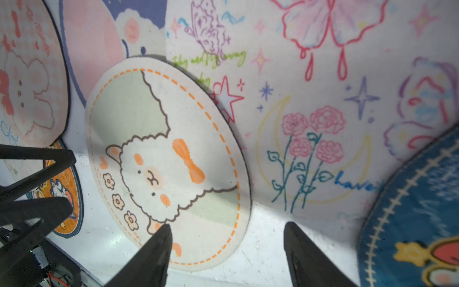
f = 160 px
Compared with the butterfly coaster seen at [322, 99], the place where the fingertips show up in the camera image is lower.
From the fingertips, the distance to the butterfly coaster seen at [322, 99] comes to 8.8 centimeters.
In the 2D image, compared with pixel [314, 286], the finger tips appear higher.
